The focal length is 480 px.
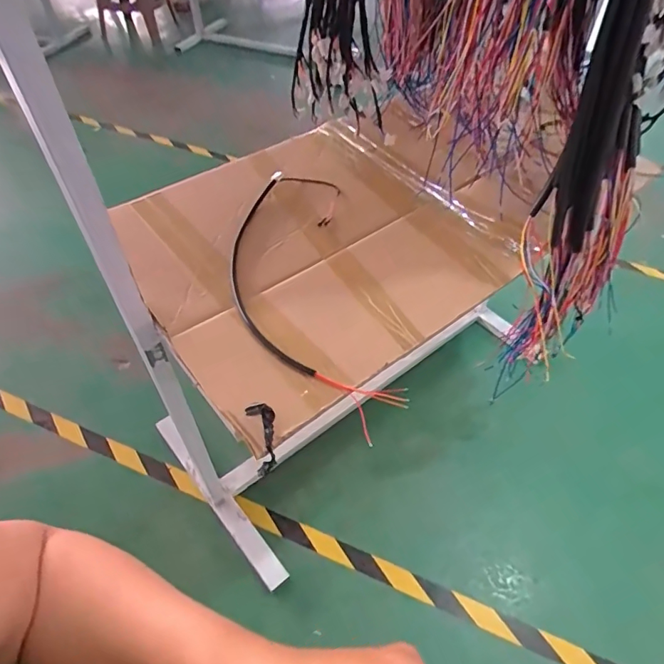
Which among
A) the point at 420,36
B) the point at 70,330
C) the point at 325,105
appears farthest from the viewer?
the point at 70,330

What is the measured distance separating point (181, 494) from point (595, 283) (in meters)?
0.95

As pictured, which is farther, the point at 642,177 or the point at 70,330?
the point at 70,330

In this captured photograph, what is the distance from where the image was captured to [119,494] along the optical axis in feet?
3.44

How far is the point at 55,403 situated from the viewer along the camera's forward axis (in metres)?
1.34

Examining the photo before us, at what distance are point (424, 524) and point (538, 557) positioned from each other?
0.25m

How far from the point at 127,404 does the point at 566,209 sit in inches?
44.92

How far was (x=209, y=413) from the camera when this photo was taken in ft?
3.29

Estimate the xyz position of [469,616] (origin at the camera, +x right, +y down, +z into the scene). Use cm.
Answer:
(26.9, 55.5, 92.7)

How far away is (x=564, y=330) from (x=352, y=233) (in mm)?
487

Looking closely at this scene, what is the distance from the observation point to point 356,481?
1105 mm

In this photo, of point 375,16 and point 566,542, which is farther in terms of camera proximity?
point 566,542

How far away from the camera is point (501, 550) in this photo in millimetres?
1052

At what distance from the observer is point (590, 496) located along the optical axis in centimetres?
105.5

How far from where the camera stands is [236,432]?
20.91 inches

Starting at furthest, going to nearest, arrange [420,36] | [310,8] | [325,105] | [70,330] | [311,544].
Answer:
[70,330]
[311,544]
[420,36]
[325,105]
[310,8]

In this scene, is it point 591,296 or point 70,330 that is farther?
point 70,330

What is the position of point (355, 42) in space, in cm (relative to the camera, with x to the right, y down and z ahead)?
(3.6, -43.5, 71.5)

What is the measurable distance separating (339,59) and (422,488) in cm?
89.7

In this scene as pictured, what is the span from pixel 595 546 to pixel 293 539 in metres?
0.65

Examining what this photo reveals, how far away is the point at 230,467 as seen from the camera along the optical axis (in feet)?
3.63

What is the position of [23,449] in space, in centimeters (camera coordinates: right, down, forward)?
(-71.7, 27.3, 110.7)

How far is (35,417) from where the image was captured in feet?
3.73
